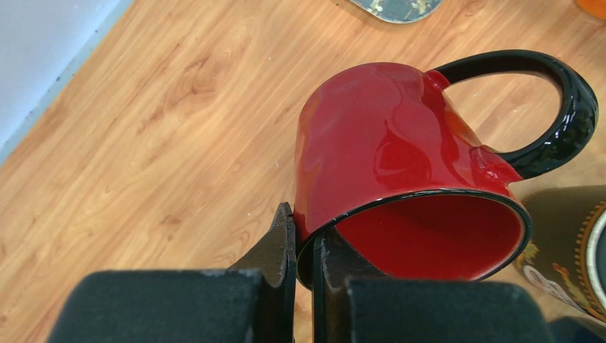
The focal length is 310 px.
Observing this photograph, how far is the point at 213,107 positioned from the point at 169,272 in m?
0.359

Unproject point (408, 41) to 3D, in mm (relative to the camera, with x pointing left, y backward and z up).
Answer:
(-108, -334, 145)

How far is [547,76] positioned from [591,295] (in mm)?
178

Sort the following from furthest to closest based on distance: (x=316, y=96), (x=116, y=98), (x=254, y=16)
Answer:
1. (x=116, y=98)
2. (x=254, y=16)
3. (x=316, y=96)

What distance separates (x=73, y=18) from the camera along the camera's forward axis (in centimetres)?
39.2

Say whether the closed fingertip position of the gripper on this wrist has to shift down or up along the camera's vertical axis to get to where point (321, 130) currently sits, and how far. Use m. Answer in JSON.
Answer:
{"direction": "up", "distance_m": 0.035}

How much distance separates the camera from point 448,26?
327mm

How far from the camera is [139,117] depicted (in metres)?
0.385

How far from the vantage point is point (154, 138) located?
37.8 cm

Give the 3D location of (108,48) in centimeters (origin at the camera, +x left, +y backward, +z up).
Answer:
(26.2, -40.1, 16.6)

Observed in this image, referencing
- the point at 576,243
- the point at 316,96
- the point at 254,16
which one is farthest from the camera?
the point at 254,16

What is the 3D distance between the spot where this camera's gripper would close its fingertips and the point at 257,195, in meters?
0.208

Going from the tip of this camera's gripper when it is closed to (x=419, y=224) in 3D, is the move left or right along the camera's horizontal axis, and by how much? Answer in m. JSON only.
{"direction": "right", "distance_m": 0.058}

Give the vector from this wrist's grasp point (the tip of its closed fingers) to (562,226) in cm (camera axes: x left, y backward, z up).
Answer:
(-18.4, -7.0, -2.0)

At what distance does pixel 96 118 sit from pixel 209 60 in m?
0.169

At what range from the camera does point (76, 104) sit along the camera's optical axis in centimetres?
40.3

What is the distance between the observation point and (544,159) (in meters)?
0.093

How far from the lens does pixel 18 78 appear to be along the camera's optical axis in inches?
15.39

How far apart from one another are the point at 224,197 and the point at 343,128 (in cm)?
26.6

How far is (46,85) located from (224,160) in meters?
0.286

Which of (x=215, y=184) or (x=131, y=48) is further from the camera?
(x=131, y=48)

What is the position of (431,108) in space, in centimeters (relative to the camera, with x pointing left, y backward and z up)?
(-4.7, -11.6, 2.5)

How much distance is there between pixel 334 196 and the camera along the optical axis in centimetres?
10.2

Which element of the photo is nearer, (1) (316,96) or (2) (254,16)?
(1) (316,96)

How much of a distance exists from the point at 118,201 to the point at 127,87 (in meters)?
0.145

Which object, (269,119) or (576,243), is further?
(269,119)

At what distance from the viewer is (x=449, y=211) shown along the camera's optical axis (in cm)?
14.9
